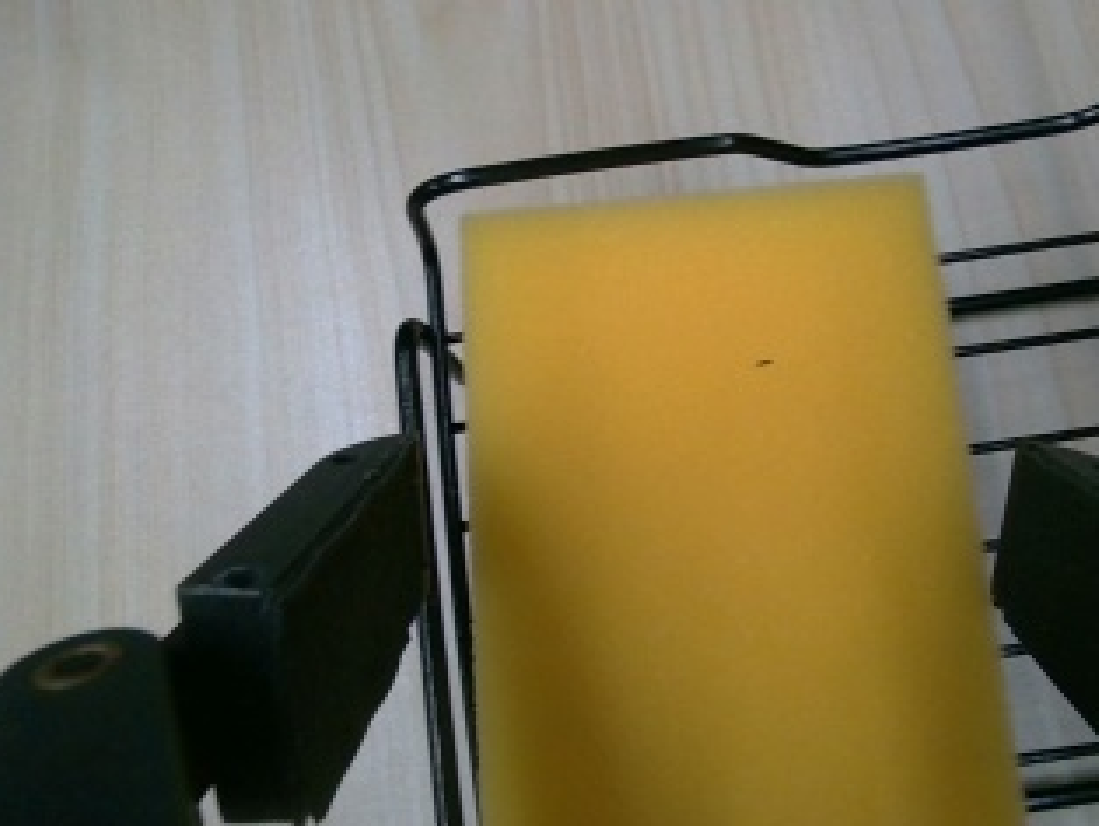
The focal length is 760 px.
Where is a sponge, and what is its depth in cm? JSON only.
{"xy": [729, 526], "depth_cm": 10.3}
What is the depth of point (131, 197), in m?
0.191
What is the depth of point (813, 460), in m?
0.104
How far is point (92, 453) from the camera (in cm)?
17.9
